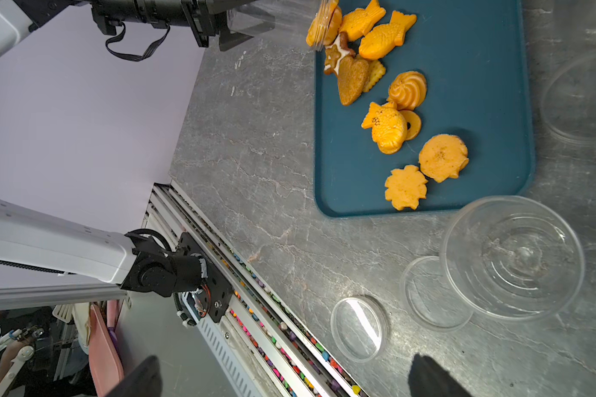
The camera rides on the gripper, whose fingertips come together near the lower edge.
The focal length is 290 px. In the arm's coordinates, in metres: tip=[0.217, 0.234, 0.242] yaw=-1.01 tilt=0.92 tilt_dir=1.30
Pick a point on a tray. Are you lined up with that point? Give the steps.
Tray: at (463, 46)
Going straight down, the gripper lands at: (455, 305)
Error right in the picture ≈ 0.028 m
Error up in the picture ≈ 0.233 m
Picture right, in the arm's axes = (cos(yaw), sin(yaw)) = (cos(-1.01), sin(-1.01)) = (0.532, -0.847)
Picture up, in the arm's axes = (-sin(yaw), cos(yaw)) = (0.847, 0.532)
Move = error right · picture right + error up · picture up = 0.028 · (0.532, -0.847) + 0.233 · (0.847, 0.532) = (0.212, 0.100) m
New position = tip + move = (0.217, 0.234) + (0.212, 0.100) = (0.429, 0.334) m
Length of the move = √(0.212² + 0.100²) = 0.234 m
Lined up (within 0.02 m)? 0.234 ≥ 0.02, so no
